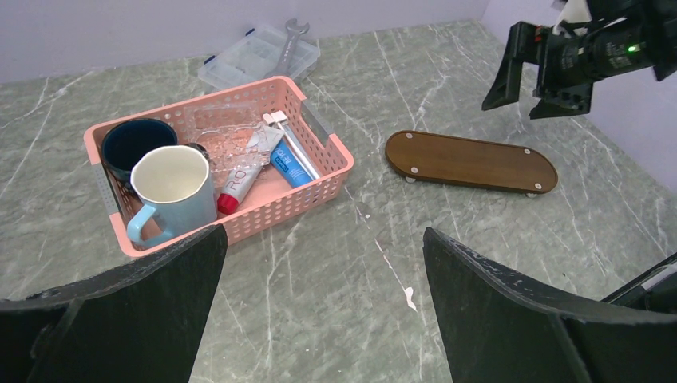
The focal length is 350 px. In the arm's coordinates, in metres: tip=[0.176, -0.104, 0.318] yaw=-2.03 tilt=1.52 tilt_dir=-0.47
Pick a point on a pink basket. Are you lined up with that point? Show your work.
Pink basket: pixel (275, 203)
Going straight down, the gripper lands at: (287, 365)
Error right in the picture ~ -0.033 m
Error up in the picture ~ 0.175 m
Picture right, in the arm's axes = (cos(yaw), sin(yaw)) = (cos(-2.03), sin(-2.03)) = (-0.443, -0.896)
Picture up, in the arm's axes = (-sin(yaw), cos(yaw)) = (0.896, -0.443)
Move = error right * picture right + error up * picture up = -0.033 * (-0.443, -0.896) + 0.175 * (0.896, -0.443) = (0.171, -0.048) m
New position = tip + move = (0.176, -0.104) + (0.171, -0.048) = (0.347, -0.152) m
Distance to move = sqrt(0.171**2 + (-0.048)**2) = 0.178 m
Lined up (within 0.02 m)? 0.178 >= 0.02, so no
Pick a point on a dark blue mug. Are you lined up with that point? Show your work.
Dark blue mug: pixel (142, 135)
Going straight down, the gripper lands at: (287, 365)
Error right in the picture ~ -0.220 m
Error up in the picture ~ 0.258 m
Picture right, in the arm's axes = (cos(yaw), sin(yaw)) = (cos(-2.03), sin(-2.03)) = (-0.443, -0.896)
Picture up, in the arm's axes = (-sin(yaw), cos(yaw)) = (0.896, -0.443)
Move = error right * picture right + error up * picture up = -0.220 * (-0.443, -0.896) + 0.258 * (0.896, -0.443) = (0.329, 0.083) m
New position = tip + move = (0.176, -0.104) + (0.329, 0.083) = (0.505, -0.021) m
Distance to move = sqrt(0.329**2 + 0.083**2) = 0.339 m
Lined up (within 0.02 m)? 0.339 >= 0.02, so no
